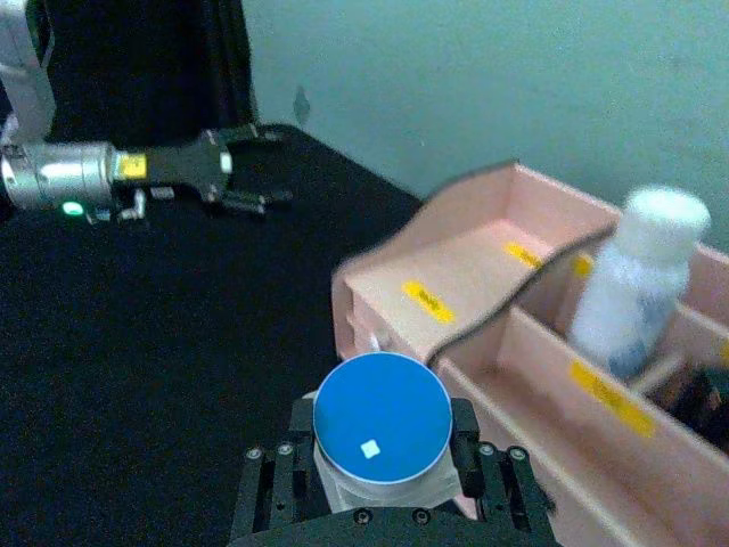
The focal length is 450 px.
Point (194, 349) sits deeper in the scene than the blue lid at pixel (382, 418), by 10.1 inches.
